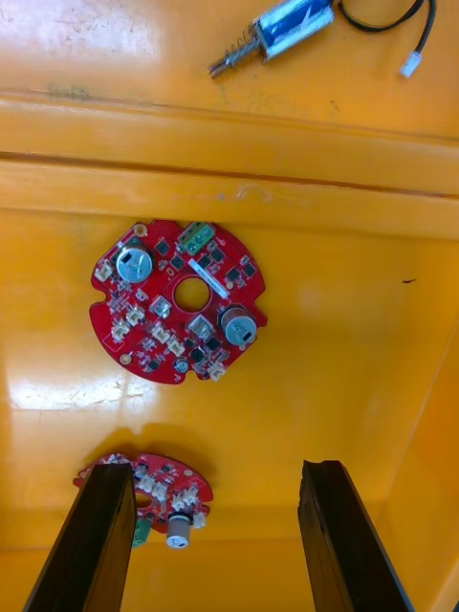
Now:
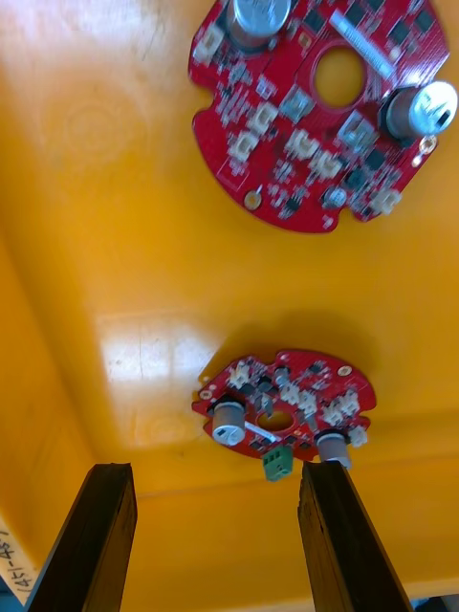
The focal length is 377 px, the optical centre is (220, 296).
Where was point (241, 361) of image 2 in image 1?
[112, 456]
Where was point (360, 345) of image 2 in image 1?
[208, 452]
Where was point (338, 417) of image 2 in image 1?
[181, 505]
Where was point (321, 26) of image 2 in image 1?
[182, 265]
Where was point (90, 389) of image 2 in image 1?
out of view
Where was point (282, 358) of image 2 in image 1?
[142, 458]
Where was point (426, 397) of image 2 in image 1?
[259, 494]
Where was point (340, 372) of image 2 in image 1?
[185, 473]
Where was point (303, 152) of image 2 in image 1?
[161, 337]
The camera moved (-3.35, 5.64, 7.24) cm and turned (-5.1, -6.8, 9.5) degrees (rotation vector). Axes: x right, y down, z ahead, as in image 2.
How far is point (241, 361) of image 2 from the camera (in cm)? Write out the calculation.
Same point in image 1: (112, 456)
Lens distortion: small
With the camera's turn undone = (112, 456) rotated by (5.1, 6.8, -9.5) degrees = (185, 426)
Parallax in y = 426 − 361 = 65 px
Pixels from centre = 426 − 296 = 130 px
Depth = (focal length × move down − pixels from centre × move ahead) / parallax = (377 × 5.64 − 130 × 7.24) / 65 = (2126.28 − 941.2) / 65 = 1185.08 / 65 = 18.2 cm
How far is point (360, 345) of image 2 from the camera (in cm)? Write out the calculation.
Same point in image 1: (208, 452)
Lens distortion: small
With the camera's turn undone = (208, 452) rotated by (5.1, 6.8, -9.5) degrees = (275, 411)
Parallax in x = 275 − 360 = -85 px
Pixels from centre = 275 − 220 = 55 px
Depth = (focal length × move right − pixels from centre × move ahead) / parallax = (377 × (-3.35) − 55 × 7.24) / (-85) = (-1262.95 − 398.2) / (-85) = -1661.15 / (-85) = 19.5 cm
